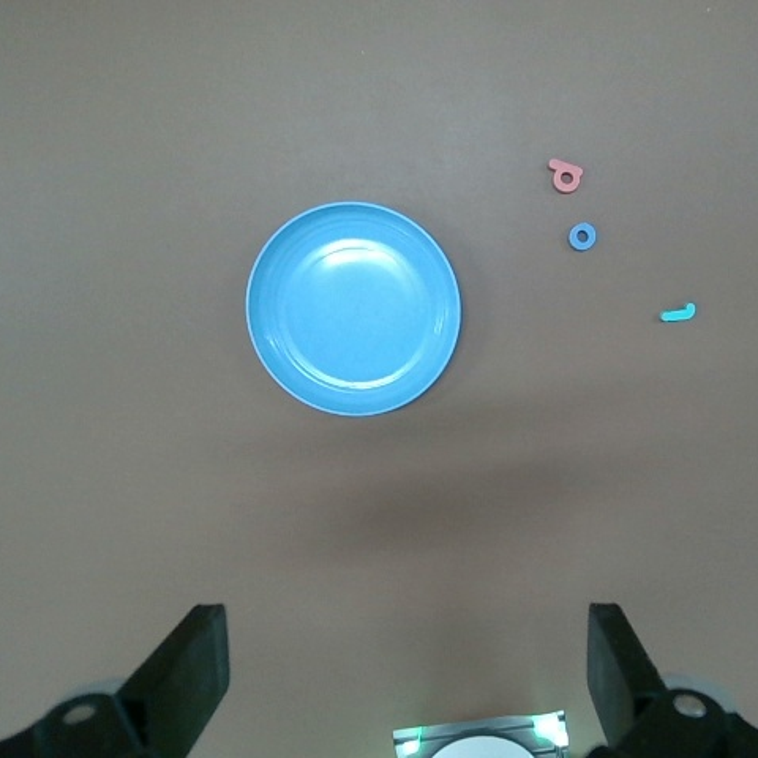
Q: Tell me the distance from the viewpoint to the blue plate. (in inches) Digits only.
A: 22.8
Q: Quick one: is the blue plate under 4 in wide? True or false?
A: false
